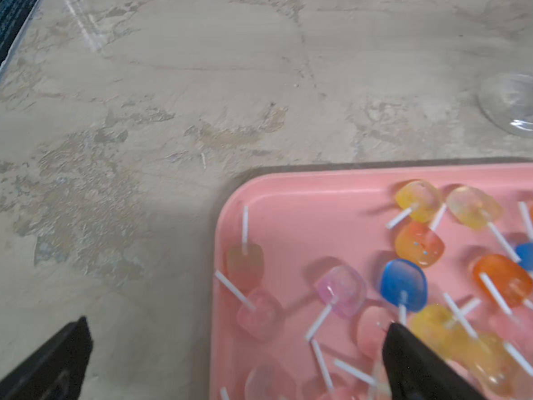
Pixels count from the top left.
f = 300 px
Check the distance from my fingertips to the pink tray at [309, 205]. Round it. Write numbers in words.
Nine centimetres
Where does the candies at [496, 280] sit, left or right, with respect to the gripper?
Right
What distance along the pointing axis separates the jaws from the candies at [496, 280]? Round it. Write numbers in words.
Four centimetres
